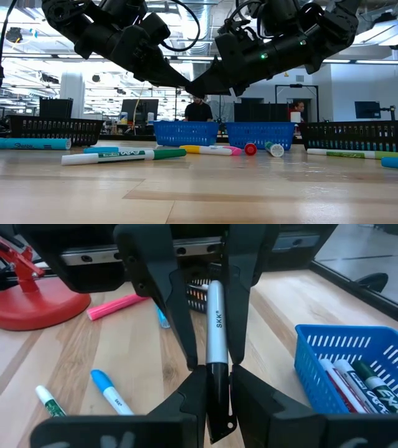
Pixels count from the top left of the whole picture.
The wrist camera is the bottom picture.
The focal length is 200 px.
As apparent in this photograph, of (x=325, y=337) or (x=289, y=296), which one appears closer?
(x=325, y=337)

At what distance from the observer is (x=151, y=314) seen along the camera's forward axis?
0.349 meters

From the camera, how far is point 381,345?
0.235 metres

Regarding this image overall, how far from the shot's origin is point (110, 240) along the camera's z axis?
12.7 centimetres

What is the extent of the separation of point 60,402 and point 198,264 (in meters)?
0.204

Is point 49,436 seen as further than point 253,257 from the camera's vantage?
No

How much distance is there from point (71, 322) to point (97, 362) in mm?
116

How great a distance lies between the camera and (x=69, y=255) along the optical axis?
123 millimetres

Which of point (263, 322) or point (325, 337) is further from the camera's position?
point (263, 322)

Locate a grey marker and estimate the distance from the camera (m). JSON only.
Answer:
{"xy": [215, 323], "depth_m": 0.109}

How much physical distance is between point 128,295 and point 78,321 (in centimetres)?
9.4

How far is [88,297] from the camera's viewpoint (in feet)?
1.235

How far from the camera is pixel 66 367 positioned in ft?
0.826

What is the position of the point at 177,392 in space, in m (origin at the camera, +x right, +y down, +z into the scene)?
(-0.008, 0.020, 0.074)

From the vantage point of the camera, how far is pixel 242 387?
3.25 inches

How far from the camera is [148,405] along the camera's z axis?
213mm

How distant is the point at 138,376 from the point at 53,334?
16.5 centimetres

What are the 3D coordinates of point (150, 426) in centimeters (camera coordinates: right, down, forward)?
(-0.9, 1.6, 3.6)
